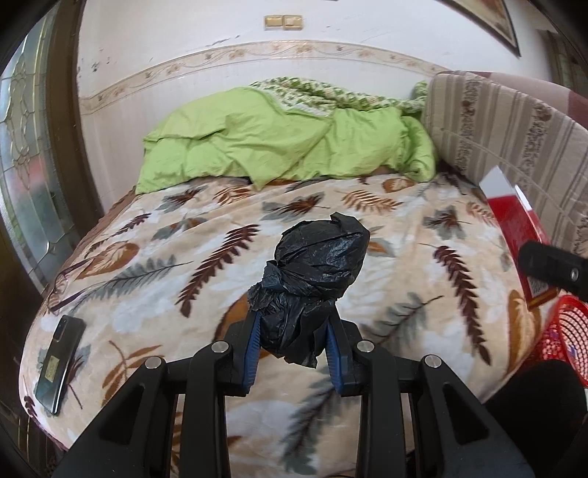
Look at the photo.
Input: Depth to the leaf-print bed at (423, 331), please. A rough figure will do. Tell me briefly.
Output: Looks like 21 centimeters.
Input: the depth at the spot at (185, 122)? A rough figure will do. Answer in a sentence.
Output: The depth is 62 centimeters.
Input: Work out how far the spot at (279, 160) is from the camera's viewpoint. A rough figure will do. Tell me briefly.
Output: 63 centimeters, roughly.
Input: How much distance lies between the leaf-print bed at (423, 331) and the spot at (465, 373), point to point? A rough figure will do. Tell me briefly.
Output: 8 centimeters or so.
